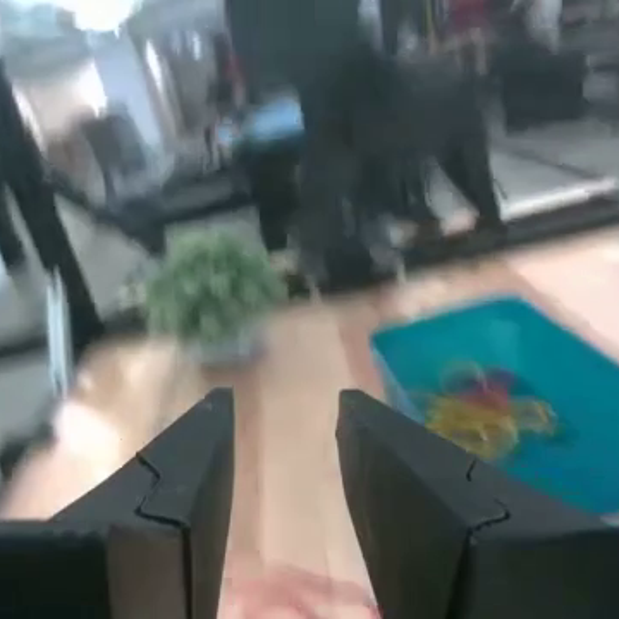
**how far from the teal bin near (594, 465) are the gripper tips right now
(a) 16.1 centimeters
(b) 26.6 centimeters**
b

